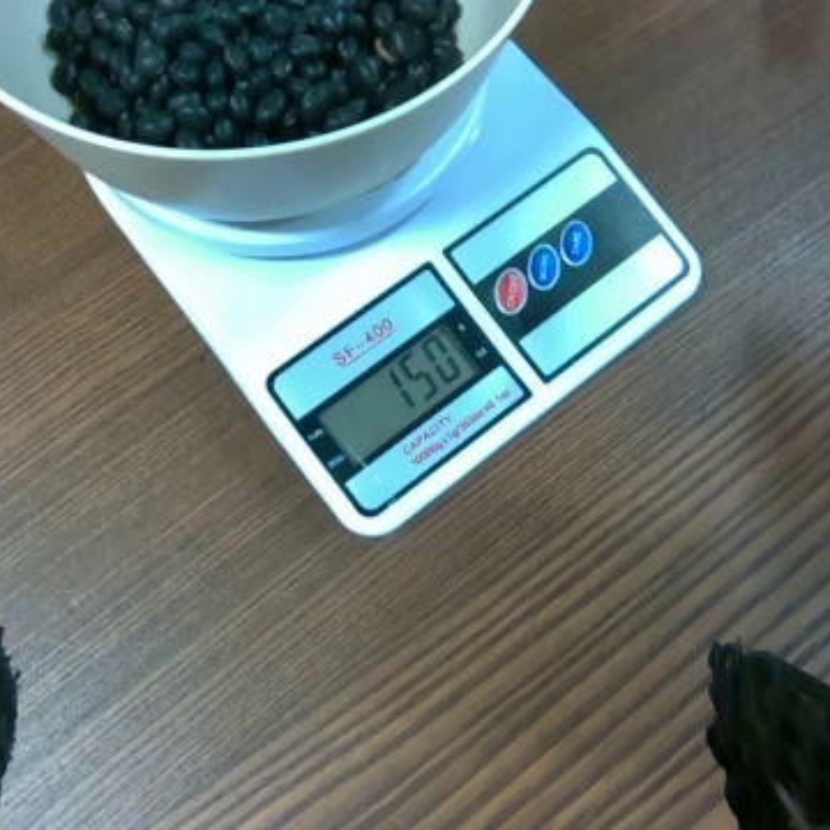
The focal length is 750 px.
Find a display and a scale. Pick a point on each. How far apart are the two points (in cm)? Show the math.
Display: pixel (427, 372), depth ≈ 24.3 cm
Scale: pixel (406, 314), depth ≈ 24.3 cm
Difference across the image ≈ 2.0 cm
Depth difference = 24.3 - 24.3 = 0.0 cm
Straight-line distance = √(difference across the image² + depth difference²) = √(2.0² + 0.0²) = 2.0 cm
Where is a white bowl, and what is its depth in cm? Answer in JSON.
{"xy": [268, 183], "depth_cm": 18.2}
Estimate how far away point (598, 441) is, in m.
0.258
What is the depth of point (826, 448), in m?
0.259
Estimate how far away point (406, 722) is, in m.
0.236
